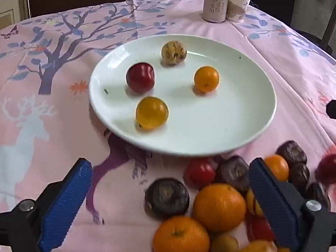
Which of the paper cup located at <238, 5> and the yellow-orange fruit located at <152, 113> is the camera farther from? It would be the paper cup.
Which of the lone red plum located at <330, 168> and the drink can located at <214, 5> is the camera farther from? It would be the drink can.
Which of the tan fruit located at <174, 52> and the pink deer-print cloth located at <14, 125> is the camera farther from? It would be the tan fruit.
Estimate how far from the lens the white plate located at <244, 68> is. I'd estimate 34.4cm.
